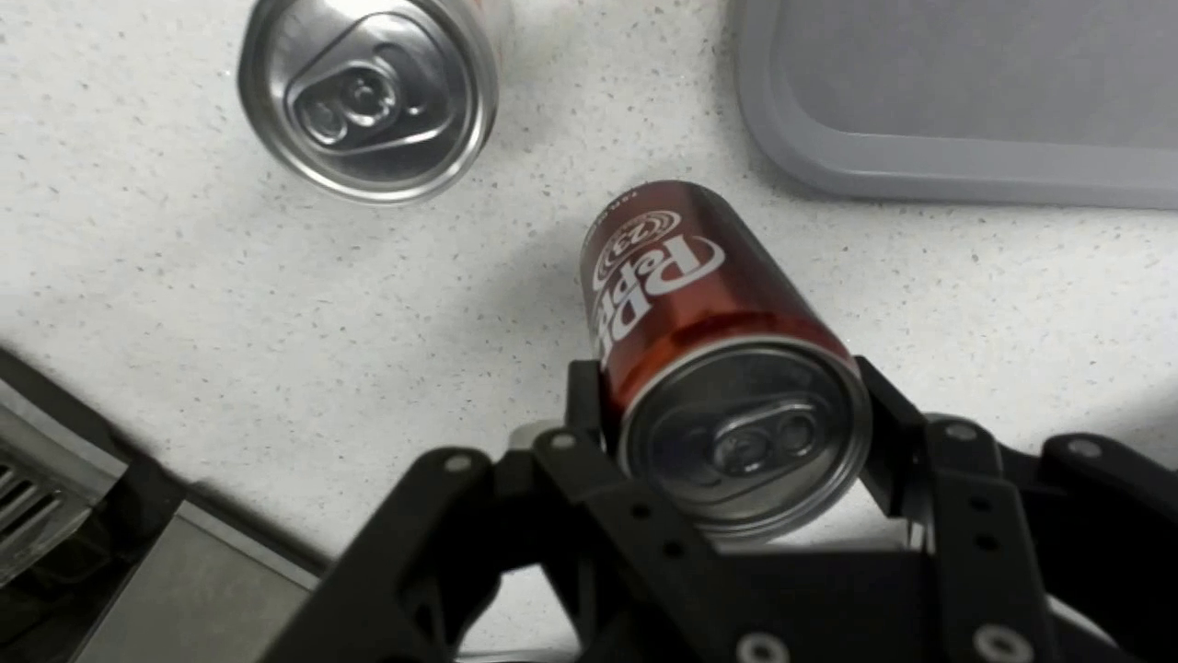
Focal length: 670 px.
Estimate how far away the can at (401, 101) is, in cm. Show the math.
True span ≈ 5.5 cm
Edge pixels: (242, 101), (498, 101)
Apparent span = 498 − 242 = 256 px
Distance = focal length × true span / apparent span = 670 × 5.5 / 256 = 14.4 cm
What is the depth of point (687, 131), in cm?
26.5
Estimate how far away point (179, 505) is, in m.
0.337
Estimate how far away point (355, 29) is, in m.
0.141
